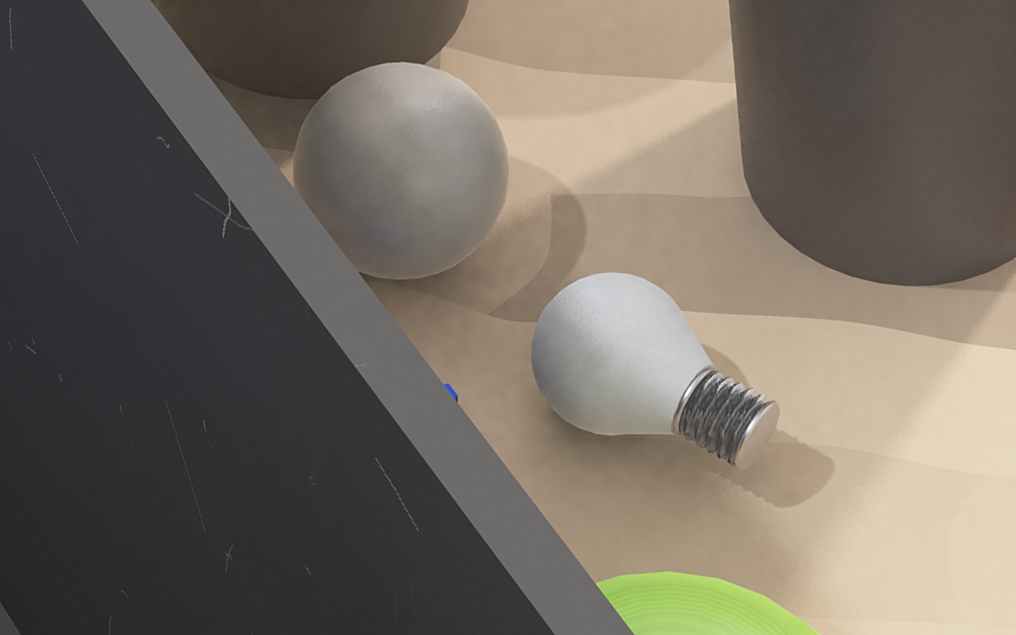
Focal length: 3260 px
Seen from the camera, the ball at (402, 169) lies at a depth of fifty-eight centimetres.
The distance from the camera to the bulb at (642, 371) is fifty-seven centimetres.
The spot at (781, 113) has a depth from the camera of fifty-eight centimetres.
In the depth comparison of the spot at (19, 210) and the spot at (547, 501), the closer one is the spot at (19, 210).
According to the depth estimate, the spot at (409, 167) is fifty-eight centimetres from the camera.
